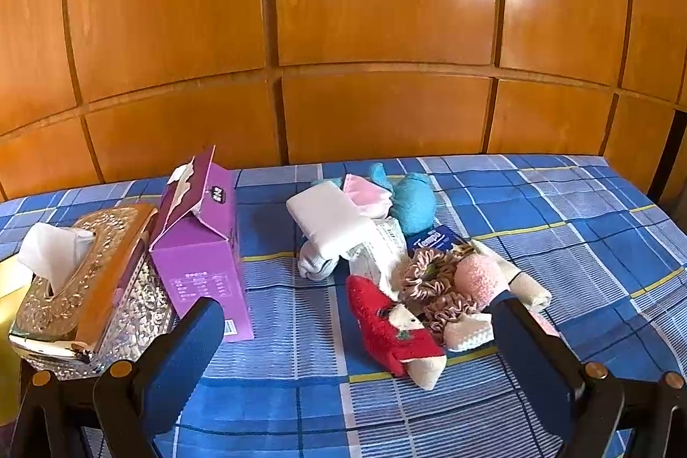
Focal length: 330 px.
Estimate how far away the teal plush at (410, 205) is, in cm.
39.0
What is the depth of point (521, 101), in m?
0.558
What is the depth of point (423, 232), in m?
0.361
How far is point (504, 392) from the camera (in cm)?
21.5
